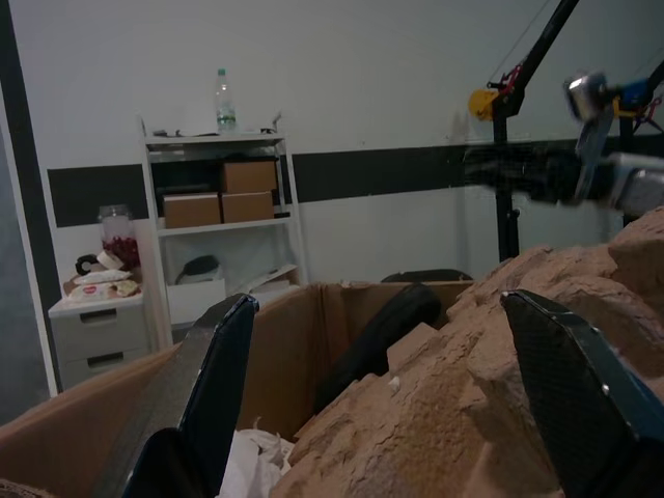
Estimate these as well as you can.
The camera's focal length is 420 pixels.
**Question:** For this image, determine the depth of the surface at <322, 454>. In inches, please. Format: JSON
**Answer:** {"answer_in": 10.8}

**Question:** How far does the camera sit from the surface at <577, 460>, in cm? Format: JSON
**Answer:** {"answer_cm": 7.8}

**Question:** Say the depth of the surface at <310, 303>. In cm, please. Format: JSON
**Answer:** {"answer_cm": 62.4}

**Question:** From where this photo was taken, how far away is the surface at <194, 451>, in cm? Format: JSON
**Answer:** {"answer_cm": 6.9}

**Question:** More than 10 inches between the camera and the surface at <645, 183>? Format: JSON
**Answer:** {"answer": true}

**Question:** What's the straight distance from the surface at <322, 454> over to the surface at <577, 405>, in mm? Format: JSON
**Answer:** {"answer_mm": 229}

